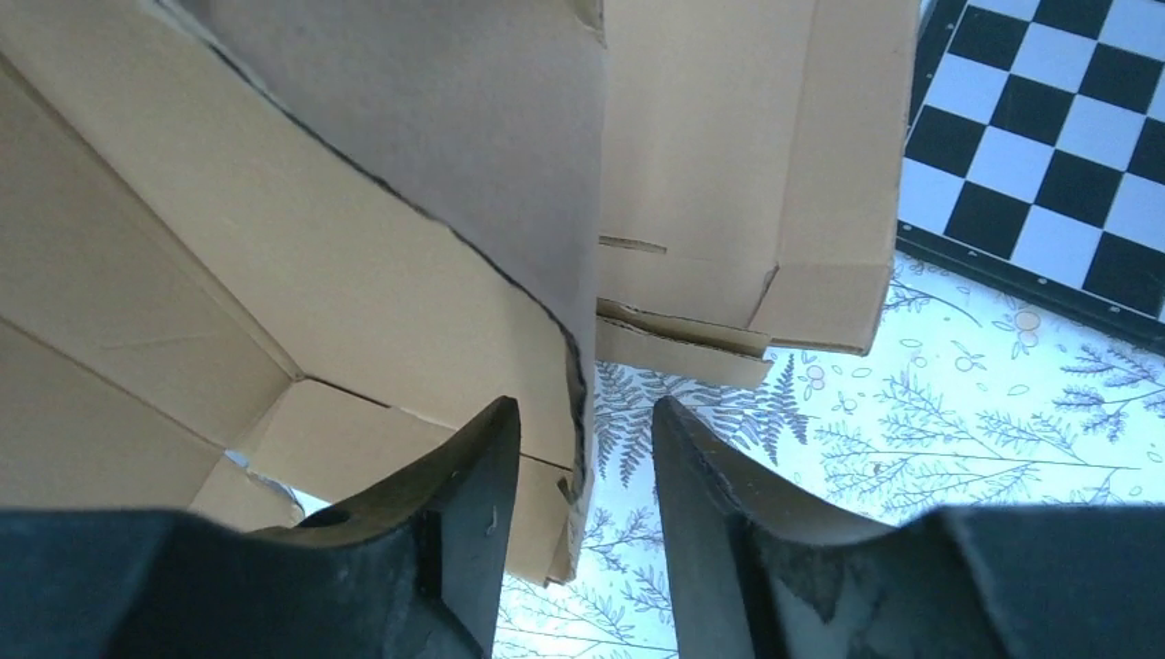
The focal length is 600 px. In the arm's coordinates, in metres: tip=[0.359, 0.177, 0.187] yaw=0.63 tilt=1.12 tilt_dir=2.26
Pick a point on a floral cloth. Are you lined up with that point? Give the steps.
Floral cloth: at (996, 408)
Going straight down, the gripper lands at: (624, 448)
Offset right in the picture ≈ 0.196 m
Offset up in the picture ≈ 0.019 m
Picture right, in the arm's axes = (cos(yaw), sin(yaw)) = (cos(0.63), sin(0.63)) = (0.808, 0.589)
Picture up, in the arm's axes = (-sin(yaw), cos(yaw)) = (-0.589, 0.808)
Move = offset right * picture right + offset up * picture up = 0.196 * (0.808, 0.589) + 0.019 * (-0.589, 0.808) = (0.147, 0.131) m
Target = tip + move = (0.359, 0.177) + (0.147, 0.131) = (0.506, 0.308) m
Length of the move = sqrt(0.147^2 + 0.131^2) = 0.197 m
Lined up (within 0.02 m)? 0.197 >= 0.02, so no
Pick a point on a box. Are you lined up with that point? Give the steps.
Box: at (759, 92)
Going straight down, the gripper lands at: (624, 448)
Offset right in the picture ≈ 0.084 m
Offset up in the picture ≈ 0.209 m
Picture right, in the arm's axes = (cos(yaw), sin(yaw)) = (cos(0.63), sin(0.63)) = (0.808, 0.589)
Picture up, in the arm's axes = (-sin(yaw), cos(yaw)) = (-0.589, 0.808)
Move = offset right * picture right + offset up * picture up = 0.084 * (0.808, 0.589) + 0.209 * (-0.589, 0.808) = (-0.055, 0.218) m
Target = tip + move = (0.359, 0.177) + (-0.055, 0.218) = (0.304, 0.395) m
Length of the move = sqrt((-0.055)^2 + 0.218^2) = 0.225 m
Lined up (within 0.02 m)? 0.225 >= 0.02, so no
